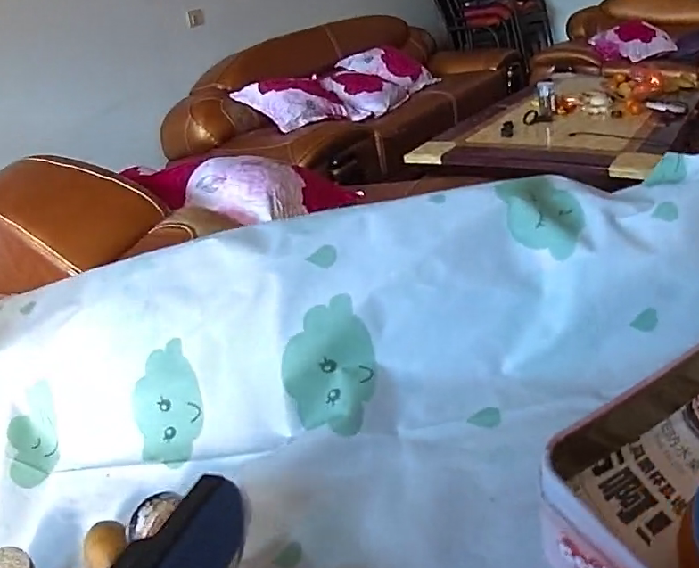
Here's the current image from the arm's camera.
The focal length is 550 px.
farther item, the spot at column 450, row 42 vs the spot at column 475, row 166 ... the spot at column 450, row 42
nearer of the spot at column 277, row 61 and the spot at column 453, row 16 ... the spot at column 277, row 61
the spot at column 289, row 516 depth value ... 20 cm
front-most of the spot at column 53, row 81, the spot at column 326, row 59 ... the spot at column 53, row 81
